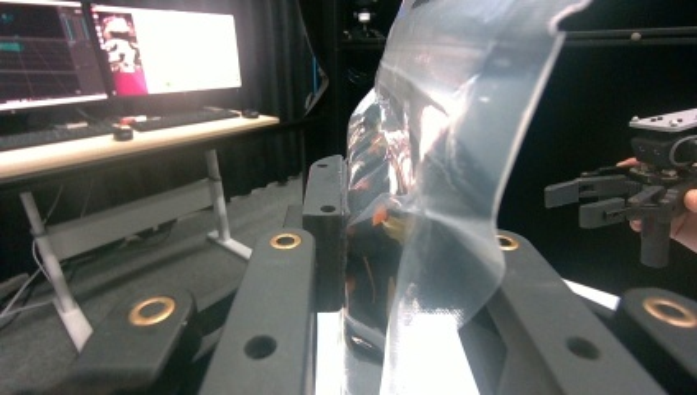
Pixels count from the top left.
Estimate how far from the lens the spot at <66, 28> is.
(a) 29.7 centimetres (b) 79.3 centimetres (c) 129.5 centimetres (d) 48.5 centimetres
(c) 129.5 centimetres

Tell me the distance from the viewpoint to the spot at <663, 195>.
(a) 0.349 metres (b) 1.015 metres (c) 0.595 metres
(a) 0.349 metres

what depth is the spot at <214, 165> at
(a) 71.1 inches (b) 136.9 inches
(a) 71.1 inches

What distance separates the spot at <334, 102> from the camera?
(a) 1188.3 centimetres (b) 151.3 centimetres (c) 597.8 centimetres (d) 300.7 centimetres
(b) 151.3 centimetres

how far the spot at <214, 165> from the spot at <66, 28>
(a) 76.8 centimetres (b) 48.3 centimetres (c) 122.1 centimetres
(a) 76.8 centimetres

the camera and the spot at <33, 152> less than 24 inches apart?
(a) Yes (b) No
(b) No

